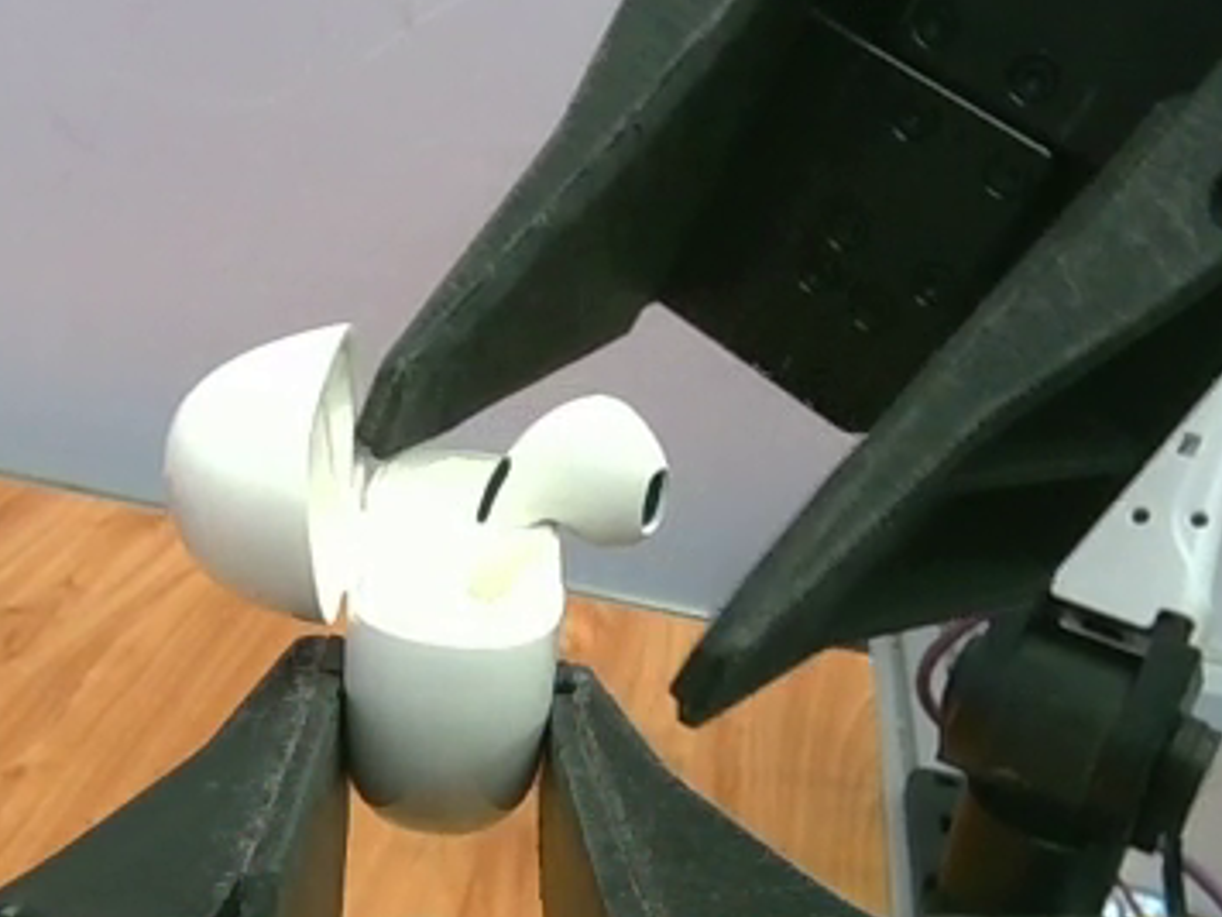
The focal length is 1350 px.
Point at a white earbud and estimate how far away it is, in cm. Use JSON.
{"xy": [585, 468], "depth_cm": 13.7}
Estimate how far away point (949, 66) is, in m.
0.176
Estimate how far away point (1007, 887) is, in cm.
50.2
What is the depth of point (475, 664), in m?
0.117
